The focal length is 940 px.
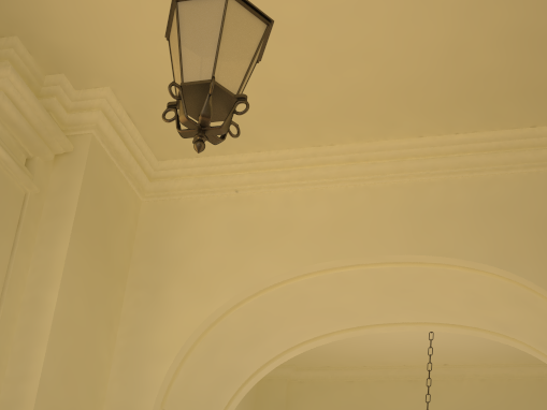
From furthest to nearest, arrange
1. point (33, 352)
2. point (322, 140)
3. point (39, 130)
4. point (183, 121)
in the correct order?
point (322, 140) → point (39, 130) → point (33, 352) → point (183, 121)

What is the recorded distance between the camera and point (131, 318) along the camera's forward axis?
8.02 metres

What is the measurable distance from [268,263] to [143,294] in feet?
3.70

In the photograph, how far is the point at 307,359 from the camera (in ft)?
39.1

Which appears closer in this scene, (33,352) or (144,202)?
(33,352)

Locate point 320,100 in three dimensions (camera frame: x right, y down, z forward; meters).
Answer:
(0.37, -0.79, 7.68)

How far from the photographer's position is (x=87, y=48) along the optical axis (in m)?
7.48

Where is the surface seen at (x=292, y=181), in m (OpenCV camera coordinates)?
(0.17, -0.18, 8.24)

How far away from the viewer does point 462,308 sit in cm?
815

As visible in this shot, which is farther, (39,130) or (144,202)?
(144,202)

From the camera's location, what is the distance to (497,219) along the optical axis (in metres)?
7.54

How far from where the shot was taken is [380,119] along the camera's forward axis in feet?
25.6

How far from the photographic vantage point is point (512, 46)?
22.9 ft

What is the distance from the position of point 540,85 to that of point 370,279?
2.01 metres

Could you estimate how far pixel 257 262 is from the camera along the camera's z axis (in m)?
7.96

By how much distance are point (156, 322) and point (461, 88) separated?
10.1 ft

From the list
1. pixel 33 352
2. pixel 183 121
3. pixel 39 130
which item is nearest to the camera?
pixel 183 121

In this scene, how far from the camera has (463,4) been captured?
671 centimetres

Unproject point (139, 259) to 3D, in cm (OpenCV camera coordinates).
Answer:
(-118, 48, 833)

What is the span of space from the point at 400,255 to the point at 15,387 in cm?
316

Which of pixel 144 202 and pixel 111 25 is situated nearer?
pixel 111 25

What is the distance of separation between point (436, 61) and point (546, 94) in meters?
0.90

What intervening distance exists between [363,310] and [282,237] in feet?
3.57
